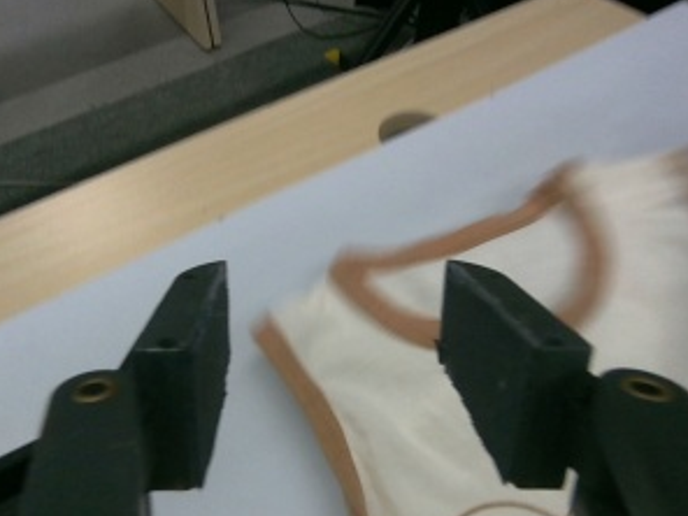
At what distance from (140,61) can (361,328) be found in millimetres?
1610

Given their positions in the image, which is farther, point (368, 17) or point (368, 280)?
point (368, 17)

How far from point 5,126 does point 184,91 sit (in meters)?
0.524

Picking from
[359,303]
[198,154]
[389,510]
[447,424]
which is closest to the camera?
[389,510]

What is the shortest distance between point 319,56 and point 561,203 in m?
1.420

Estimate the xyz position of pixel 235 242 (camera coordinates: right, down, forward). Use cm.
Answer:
(-5.9, -0.8, 27.0)

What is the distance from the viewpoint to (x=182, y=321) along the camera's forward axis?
76 millimetres

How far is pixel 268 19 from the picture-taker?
169.4cm

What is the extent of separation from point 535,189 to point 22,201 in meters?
1.275

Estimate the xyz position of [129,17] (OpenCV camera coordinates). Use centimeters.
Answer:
(-76.2, -85.3, 172.4)

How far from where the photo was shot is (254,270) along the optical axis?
10.21 inches

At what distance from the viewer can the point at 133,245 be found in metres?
0.293

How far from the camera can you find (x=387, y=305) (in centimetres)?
24.8

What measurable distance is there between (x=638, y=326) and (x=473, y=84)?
0.221 meters

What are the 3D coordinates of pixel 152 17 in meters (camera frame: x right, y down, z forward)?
(-0.675, -0.847, 1.721)

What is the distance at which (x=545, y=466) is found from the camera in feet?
0.252

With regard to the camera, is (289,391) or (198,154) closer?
(289,391)

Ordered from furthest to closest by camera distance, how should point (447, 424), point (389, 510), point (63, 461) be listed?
point (447, 424), point (389, 510), point (63, 461)

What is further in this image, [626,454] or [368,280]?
[368,280]

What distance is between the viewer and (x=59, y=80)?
59.03 inches

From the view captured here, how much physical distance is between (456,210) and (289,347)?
124 mm

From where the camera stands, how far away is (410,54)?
1.365 ft

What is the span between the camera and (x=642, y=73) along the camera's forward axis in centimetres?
36.6
